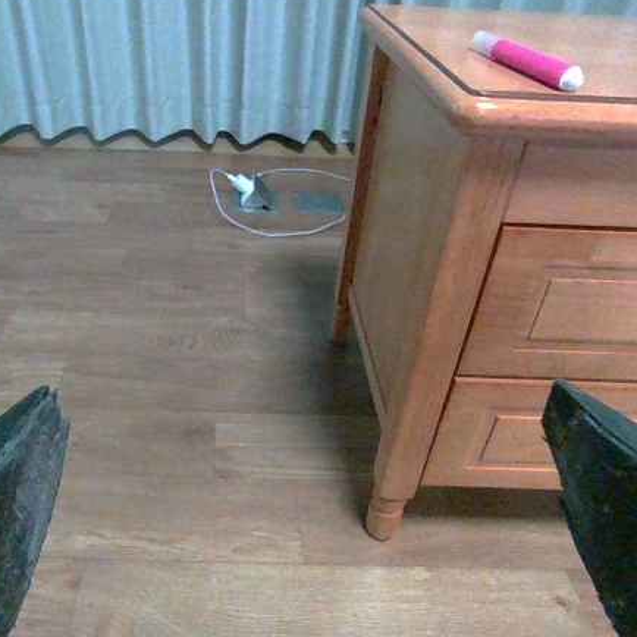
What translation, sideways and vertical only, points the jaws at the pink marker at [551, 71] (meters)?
right by 0.200, up by 0.004

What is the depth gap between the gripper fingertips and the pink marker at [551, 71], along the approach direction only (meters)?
0.332

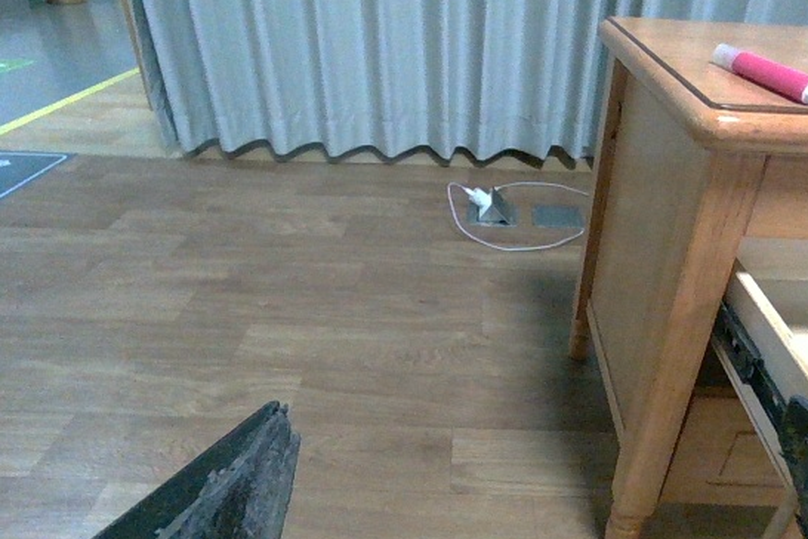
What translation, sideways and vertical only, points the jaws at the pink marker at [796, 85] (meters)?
right by 0.202, up by 0.005

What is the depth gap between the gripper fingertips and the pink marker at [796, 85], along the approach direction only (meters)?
0.322

